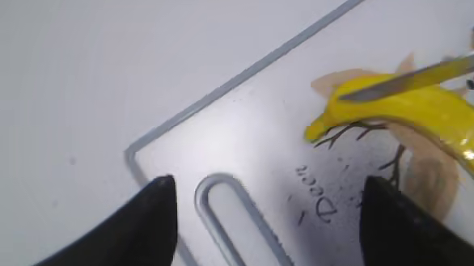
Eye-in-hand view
[request] What's the along-axis gap between the gripper tips and the banana?
(A) 44 millimeters
(B) 270 millimeters
(C) 80 millimeters
(D) 147 millimeters
[reply] D
[request] Give me the side offset to the banana, measured from the fingertips.
(A) right by 115 millimeters
(B) left by 115 millimeters
[reply] A
